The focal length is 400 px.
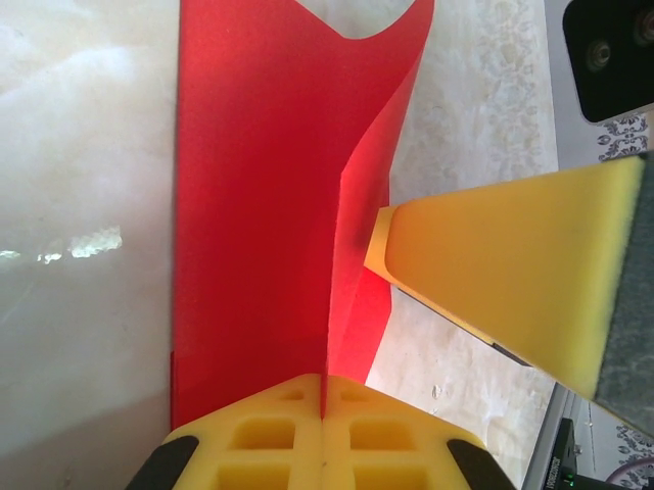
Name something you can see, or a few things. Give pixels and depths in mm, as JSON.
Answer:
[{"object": "paper", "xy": [255, 204], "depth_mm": 103}]

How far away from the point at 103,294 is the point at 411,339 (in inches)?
4.96

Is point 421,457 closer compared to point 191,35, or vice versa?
point 421,457

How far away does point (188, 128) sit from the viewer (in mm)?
89

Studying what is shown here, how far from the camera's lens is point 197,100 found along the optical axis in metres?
0.091

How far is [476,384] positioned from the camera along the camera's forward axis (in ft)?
0.754

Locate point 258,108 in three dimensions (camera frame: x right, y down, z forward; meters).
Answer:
(-0.016, -0.037, 0.105)

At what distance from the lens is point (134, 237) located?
7.9 centimetres

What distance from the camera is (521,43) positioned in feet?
1.171

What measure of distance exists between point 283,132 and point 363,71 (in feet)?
0.168

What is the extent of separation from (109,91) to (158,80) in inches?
0.45

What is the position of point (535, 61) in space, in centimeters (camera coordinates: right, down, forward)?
(22.0, -19.0, 40.5)

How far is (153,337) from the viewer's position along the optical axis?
8.1 cm

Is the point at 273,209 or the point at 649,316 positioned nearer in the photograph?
the point at 649,316

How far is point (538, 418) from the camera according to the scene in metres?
0.352

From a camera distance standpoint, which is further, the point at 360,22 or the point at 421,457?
the point at 360,22

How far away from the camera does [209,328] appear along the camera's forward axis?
0.090 meters

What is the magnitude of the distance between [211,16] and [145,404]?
0.088 metres
